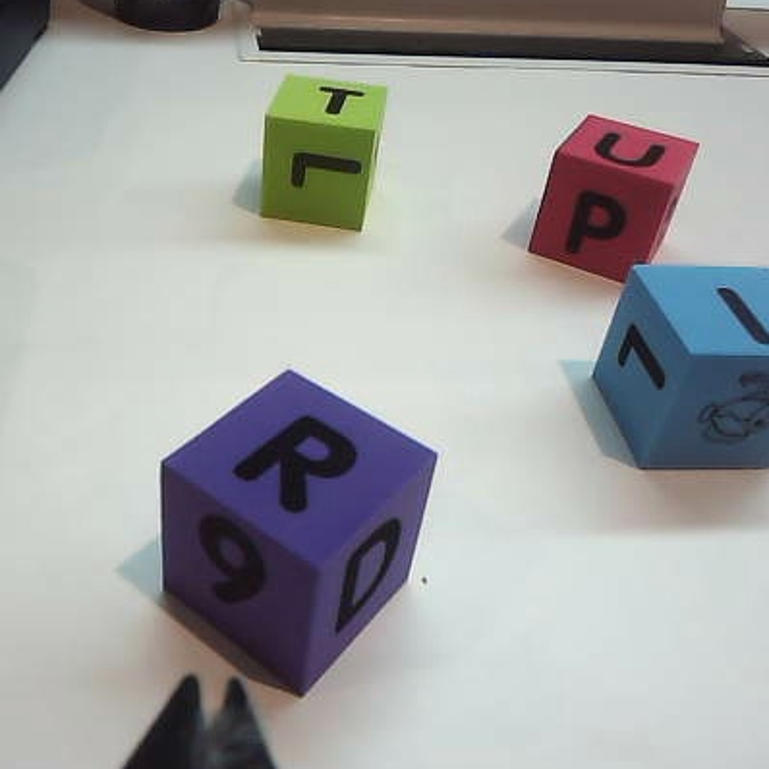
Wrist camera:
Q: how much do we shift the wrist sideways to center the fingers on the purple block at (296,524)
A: 0.9 cm to the right
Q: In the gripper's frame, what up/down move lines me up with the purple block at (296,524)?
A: 5.1 cm down
